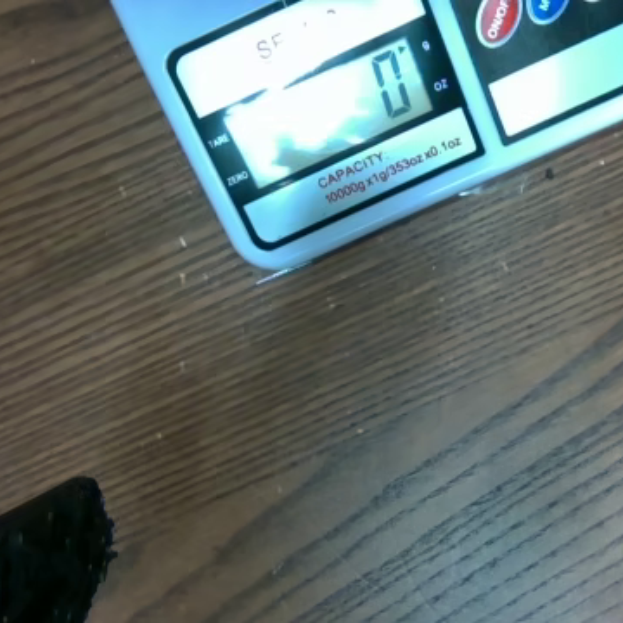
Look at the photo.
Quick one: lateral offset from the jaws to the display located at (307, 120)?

Probably 20 millimetres left.

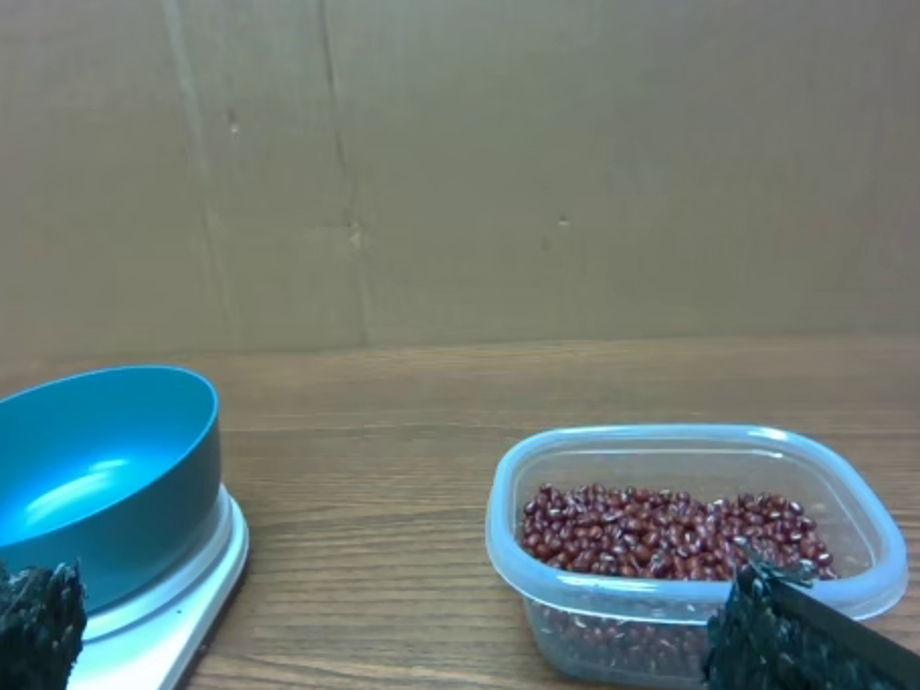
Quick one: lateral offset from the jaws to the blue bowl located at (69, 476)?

Probably 210 millimetres left.

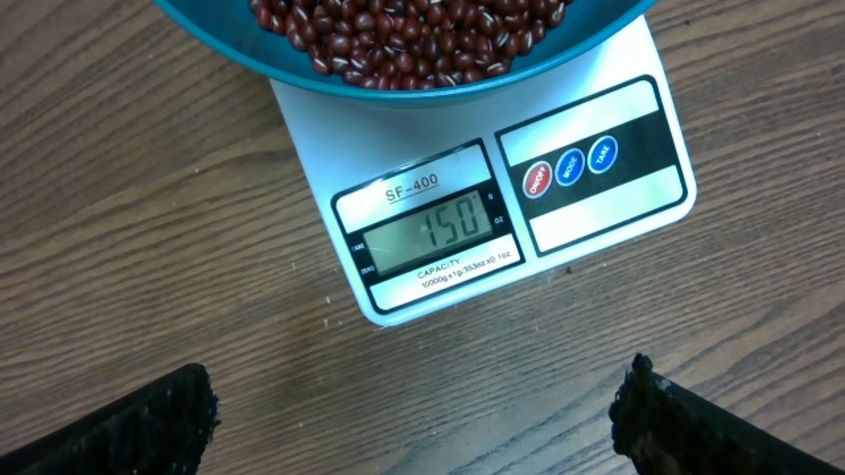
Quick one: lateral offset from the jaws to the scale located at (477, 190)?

Probably 23 millimetres right.

